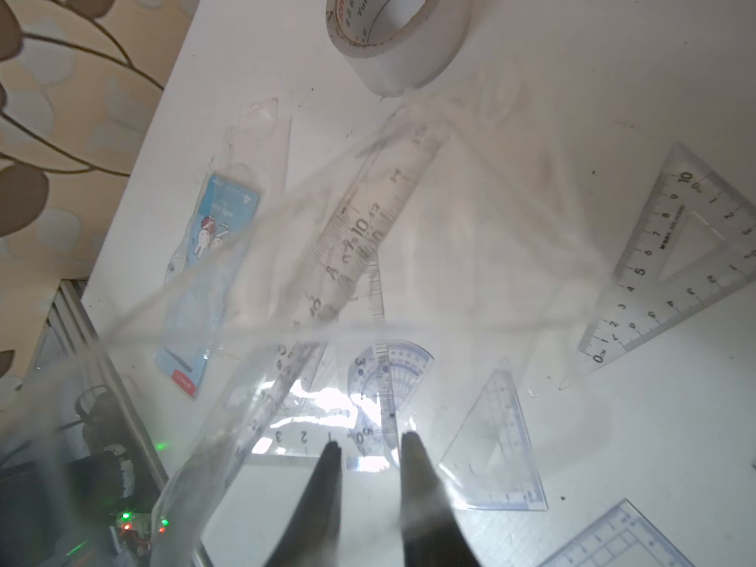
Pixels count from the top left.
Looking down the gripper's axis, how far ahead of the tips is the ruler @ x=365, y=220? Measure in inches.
Roughly 7.3 in ahead of the tips.

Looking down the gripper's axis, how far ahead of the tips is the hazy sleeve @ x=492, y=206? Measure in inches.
Roughly 5.8 in ahead of the tips.

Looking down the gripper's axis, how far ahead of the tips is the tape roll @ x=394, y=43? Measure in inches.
Roughly 7.3 in ahead of the tips.

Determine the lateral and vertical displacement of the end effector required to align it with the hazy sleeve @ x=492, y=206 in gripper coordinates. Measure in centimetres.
Move the gripper 8.3 cm to the right and 3.3 cm up.

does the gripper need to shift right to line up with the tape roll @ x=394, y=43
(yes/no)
yes

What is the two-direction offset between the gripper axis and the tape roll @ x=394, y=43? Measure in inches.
The sideways and vertical offset from the gripper's axis to the tape roll @ x=394, y=43 is 0.7 in to the right and 4.8 in up.

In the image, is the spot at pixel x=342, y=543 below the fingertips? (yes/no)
Yes.

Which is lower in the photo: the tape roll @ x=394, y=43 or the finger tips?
The finger tips are lower in the photo.

